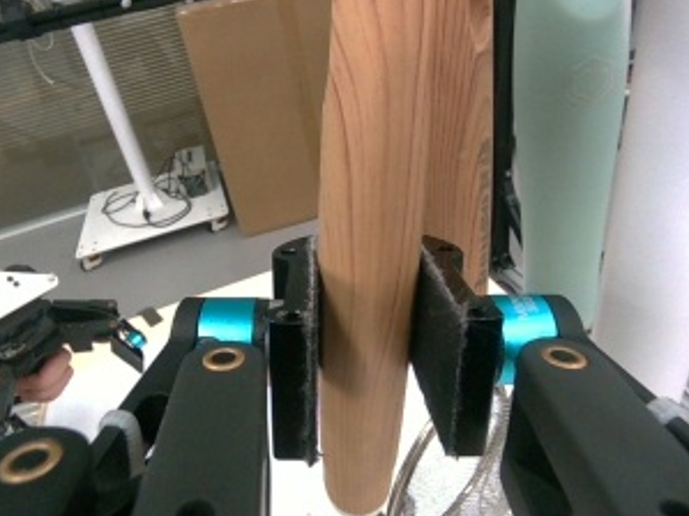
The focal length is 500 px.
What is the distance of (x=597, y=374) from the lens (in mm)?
68

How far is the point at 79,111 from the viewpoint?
7.700ft

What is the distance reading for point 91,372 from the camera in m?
0.616

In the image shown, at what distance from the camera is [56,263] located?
214.4cm

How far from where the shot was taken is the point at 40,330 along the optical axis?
0.405 meters

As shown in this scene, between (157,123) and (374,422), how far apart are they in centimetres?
259.1

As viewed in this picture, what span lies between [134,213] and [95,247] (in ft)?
0.911

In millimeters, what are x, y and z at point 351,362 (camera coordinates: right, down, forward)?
(1, 20, 95)

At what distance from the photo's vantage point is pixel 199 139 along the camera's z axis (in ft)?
8.297

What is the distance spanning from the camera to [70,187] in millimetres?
2495

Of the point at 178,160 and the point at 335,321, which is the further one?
the point at 178,160

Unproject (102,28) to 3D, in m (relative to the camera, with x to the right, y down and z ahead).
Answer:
(-1.072, -1.016, 2.141)

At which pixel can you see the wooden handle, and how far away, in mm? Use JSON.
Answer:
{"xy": [376, 215], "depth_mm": 85}

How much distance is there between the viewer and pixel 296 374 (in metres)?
0.077

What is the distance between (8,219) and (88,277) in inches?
33.49

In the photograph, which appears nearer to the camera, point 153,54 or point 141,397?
point 141,397

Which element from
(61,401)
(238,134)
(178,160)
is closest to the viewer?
(61,401)

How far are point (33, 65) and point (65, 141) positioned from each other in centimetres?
36.5
